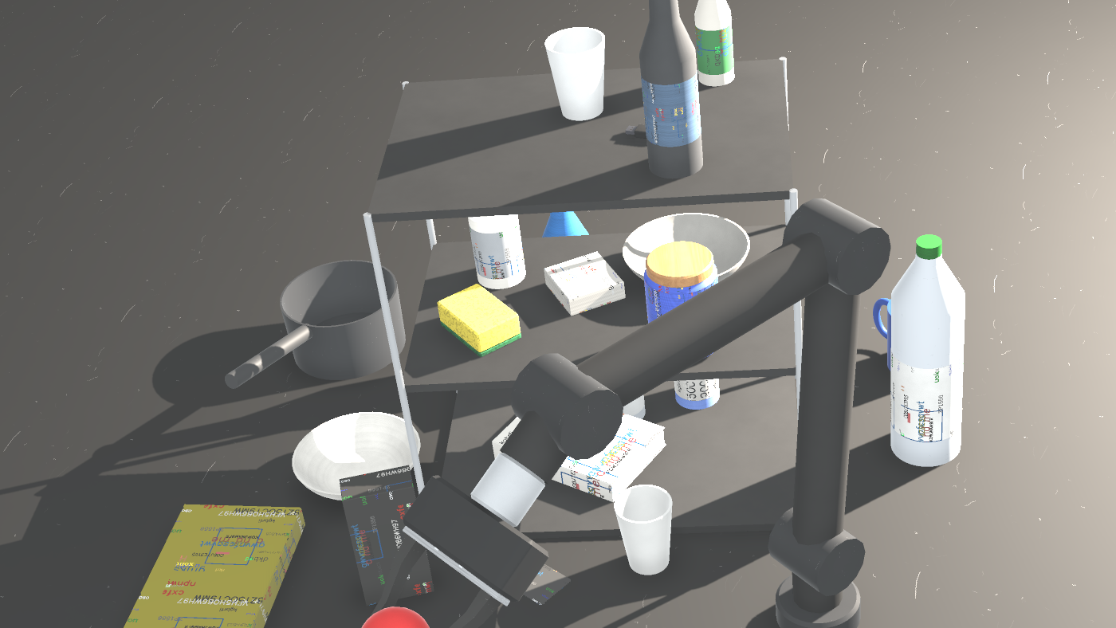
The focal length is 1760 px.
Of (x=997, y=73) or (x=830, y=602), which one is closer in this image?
(x=830, y=602)

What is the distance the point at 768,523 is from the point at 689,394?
253 mm

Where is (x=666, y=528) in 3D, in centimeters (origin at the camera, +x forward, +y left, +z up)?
(207.5, -12.8, -25.4)

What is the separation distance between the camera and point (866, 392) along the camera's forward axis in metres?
2.355

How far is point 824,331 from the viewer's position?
1.784m

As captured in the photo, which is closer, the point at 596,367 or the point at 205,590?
the point at 596,367

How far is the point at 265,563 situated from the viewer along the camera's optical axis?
7.085 feet

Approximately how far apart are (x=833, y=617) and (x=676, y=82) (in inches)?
24.65

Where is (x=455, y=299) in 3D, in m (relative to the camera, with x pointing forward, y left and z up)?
(2.135, 0.125, 0.018)

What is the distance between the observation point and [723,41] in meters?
2.052

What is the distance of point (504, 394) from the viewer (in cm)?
242.0

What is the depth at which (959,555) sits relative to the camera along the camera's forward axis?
6.835ft

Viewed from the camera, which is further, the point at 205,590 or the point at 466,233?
the point at 466,233

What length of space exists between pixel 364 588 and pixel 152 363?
659mm

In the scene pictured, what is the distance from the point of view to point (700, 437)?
229.9cm

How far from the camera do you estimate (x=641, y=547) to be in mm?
2081

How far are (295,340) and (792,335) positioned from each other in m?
0.738
